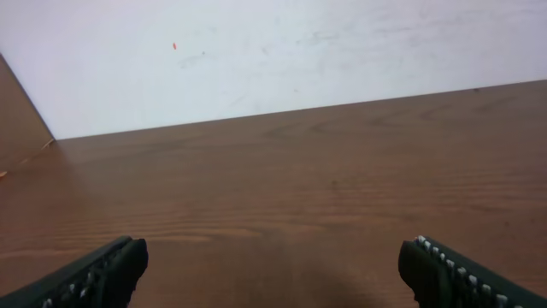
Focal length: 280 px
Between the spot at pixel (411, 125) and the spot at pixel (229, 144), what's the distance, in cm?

33 centimeters

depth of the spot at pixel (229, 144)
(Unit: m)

0.52 meters

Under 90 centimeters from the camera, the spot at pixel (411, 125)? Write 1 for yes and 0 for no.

1

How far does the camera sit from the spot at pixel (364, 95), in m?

0.59 meters

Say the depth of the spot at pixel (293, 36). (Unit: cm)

53 centimeters

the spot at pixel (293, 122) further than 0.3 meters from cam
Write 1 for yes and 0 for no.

1

